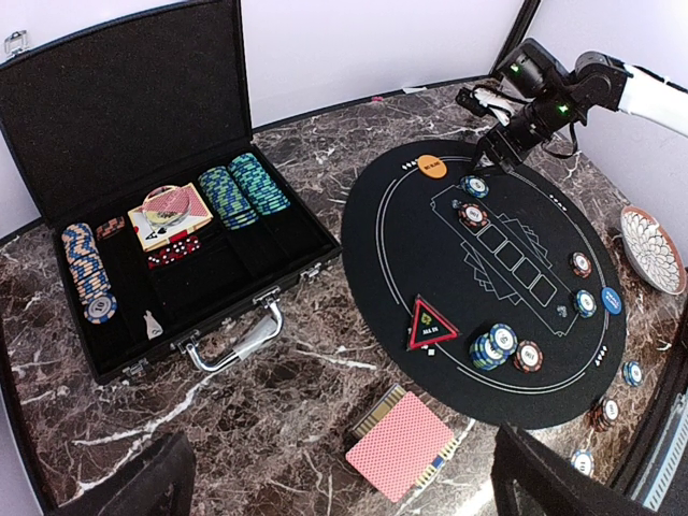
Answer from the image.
the black case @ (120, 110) from gripper fingertips: 16 inches.
the red triangle token along-axis offset from the fingertips: 11 inches.
left or right from the jaws to the red triangle token: Right.
